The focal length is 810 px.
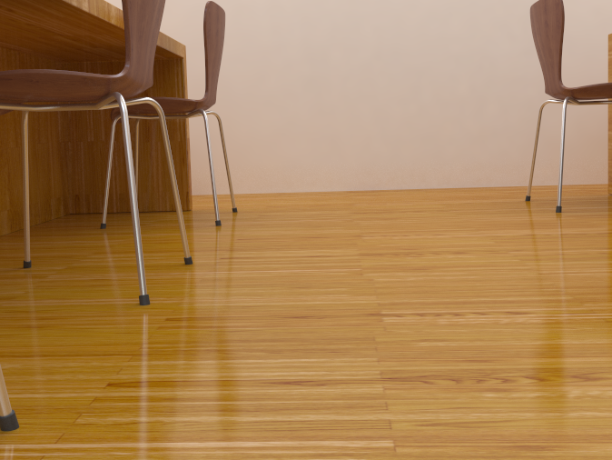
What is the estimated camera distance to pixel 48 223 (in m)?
2.68

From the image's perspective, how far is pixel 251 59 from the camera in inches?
143

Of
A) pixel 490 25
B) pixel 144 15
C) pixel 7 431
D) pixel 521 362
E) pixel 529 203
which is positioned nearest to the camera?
pixel 7 431

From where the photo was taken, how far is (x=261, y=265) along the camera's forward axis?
67.6 inches

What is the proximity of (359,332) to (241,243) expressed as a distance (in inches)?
38.1

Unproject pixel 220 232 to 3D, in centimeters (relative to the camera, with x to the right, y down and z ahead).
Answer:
(-25, 1, 230)

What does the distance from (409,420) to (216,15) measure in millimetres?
1943

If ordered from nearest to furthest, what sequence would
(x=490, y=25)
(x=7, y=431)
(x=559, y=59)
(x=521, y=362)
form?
(x=7, y=431)
(x=521, y=362)
(x=559, y=59)
(x=490, y=25)

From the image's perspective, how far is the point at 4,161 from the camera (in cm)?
239

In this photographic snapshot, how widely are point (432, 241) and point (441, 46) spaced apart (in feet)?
6.03

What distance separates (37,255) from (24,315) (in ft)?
2.25

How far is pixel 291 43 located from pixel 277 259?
80.7 inches

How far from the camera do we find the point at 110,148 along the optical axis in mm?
2482

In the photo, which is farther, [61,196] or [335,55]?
[335,55]

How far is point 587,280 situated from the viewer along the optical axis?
145cm

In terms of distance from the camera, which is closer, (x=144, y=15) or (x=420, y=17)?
(x=144, y=15)

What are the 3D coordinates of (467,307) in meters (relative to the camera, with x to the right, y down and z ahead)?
(0.25, 0.12, 1.26)

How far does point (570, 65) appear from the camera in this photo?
3585 millimetres

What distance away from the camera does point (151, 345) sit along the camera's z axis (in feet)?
3.58

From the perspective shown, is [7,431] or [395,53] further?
[395,53]

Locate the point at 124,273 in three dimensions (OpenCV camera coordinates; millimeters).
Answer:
(-374, 89, 1662)

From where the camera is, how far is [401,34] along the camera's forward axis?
3.59 m

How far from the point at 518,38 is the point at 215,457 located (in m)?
3.22
